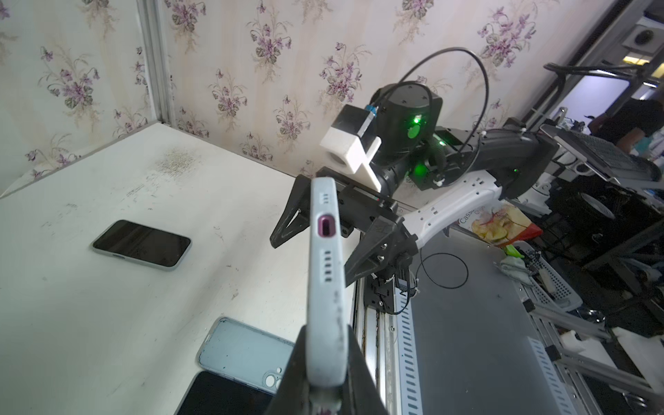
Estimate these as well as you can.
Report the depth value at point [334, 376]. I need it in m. 0.060 m, roughly.
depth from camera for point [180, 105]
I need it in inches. That's 30.7 in.
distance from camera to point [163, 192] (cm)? Its depth is about 55.8 cm.
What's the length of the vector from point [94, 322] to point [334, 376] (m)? Straight line: 0.477 m.
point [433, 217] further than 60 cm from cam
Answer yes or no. no
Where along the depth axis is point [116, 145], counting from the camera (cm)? Looks like 61.7 cm.
